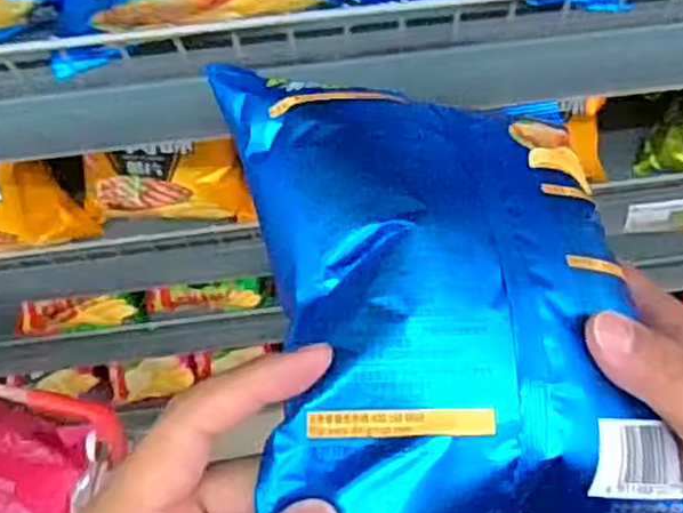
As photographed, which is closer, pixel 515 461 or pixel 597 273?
pixel 515 461

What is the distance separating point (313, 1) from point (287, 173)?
164 millimetres

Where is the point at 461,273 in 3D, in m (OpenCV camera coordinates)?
(0.037, 0.004, 0.251)

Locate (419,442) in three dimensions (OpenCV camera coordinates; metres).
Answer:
(0.022, 0.052, 0.244)

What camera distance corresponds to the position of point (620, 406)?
10.48 inches

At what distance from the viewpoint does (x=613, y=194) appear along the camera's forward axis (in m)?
0.75

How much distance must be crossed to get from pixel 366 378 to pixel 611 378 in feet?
0.27

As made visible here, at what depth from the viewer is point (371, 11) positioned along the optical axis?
415 millimetres

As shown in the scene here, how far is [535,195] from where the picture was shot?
28.2 centimetres

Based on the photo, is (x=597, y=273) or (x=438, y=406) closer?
(x=438, y=406)

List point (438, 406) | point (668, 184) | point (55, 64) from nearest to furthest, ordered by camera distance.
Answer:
point (438, 406), point (55, 64), point (668, 184)

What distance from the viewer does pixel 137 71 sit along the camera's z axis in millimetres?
437

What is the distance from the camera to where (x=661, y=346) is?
0.857 ft

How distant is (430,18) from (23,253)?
16.94 inches

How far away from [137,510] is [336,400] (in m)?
0.06

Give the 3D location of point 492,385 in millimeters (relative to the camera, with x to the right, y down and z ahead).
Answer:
(44, 37, 245)

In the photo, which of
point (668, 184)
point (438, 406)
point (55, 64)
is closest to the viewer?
point (438, 406)

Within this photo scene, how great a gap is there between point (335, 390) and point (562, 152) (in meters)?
0.14

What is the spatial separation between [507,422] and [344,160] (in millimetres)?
95

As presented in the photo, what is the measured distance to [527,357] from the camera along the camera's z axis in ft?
0.82

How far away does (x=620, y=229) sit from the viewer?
0.76 meters

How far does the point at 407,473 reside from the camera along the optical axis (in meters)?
0.24
